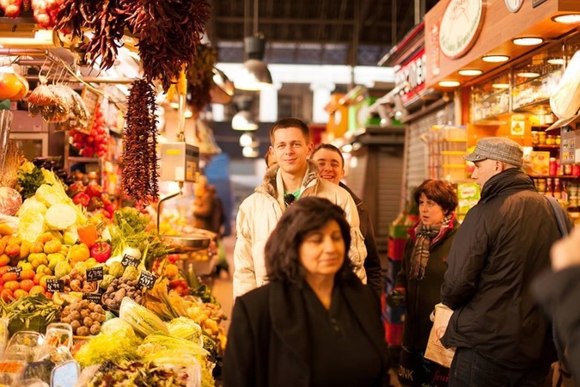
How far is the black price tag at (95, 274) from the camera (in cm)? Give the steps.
Edges: (85, 274), (103, 274)
Physical size: about 11.4 cm
Apparent size = 103 - 85 = 18 px
Focal length: about 690 px
Depth = focal length * physical size / apparent size = 690 * 11.4 / 18 = 437.0 cm
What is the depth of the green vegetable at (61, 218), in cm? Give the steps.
Edges: (44, 216), (77, 216)
Physical size: about 23.8 cm
Apparent size = 77 - 44 = 33 px
Depth = focal length * physical size / apparent size = 690 * 23.8 / 33 = 497.6 cm
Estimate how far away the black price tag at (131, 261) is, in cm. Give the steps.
Edges: (121, 260), (140, 260)
Physical size: about 12.5 cm
Apparent size = 140 - 121 = 19 px
Depth = focal length * physical size / apparent size = 690 * 12.5 / 19 = 453.9 cm
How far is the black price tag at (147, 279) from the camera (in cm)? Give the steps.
Edges: (139, 276), (154, 283)
Physical size: about 10.6 cm
Apparent size = sqrt((154 - 139)^2 + (283 - 276)^2) = 17 px
Depth = focal length * physical size / apparent size = 690 * 10.6 / 17 = 430.2 cm
